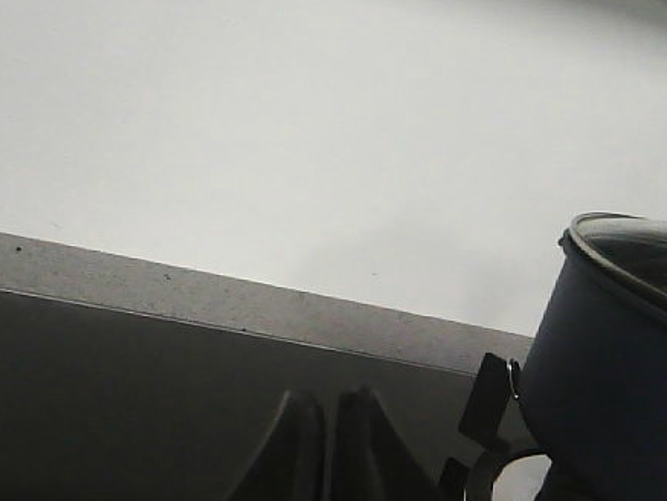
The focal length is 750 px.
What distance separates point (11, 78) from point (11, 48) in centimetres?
2.0

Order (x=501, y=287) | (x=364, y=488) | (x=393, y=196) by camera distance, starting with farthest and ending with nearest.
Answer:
(x=501, y=287), (x=393, y=196), (x=364, y=488)

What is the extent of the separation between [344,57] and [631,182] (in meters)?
0.249

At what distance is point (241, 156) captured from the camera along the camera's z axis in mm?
537

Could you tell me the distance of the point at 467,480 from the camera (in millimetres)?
383

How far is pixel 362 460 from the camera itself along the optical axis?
0.293ft

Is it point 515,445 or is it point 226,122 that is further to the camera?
point 226,122

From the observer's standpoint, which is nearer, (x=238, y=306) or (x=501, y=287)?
(x=238, y=306)

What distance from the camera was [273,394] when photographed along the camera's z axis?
0.439m

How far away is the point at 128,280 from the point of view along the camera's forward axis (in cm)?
52.3

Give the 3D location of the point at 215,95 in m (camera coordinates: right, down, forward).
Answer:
(-0.081, -0.107, 0.518)

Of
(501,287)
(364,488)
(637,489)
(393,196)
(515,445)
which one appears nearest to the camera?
(364,488)

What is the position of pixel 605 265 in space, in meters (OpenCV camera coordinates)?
(0.106, 0.006, 0.294)

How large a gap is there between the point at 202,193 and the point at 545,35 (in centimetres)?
27.1

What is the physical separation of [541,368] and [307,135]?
0.269m

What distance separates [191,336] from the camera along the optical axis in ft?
1.546

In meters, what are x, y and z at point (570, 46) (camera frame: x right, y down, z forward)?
(0.171, -0.147, 0.542)

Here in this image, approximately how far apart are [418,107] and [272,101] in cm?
10.6

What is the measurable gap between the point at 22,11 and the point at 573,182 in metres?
0.409

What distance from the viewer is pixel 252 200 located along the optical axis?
0.551m

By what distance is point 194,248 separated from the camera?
0.559 m

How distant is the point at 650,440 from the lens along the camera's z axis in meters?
0.275

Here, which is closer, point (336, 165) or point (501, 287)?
point (336, 165)
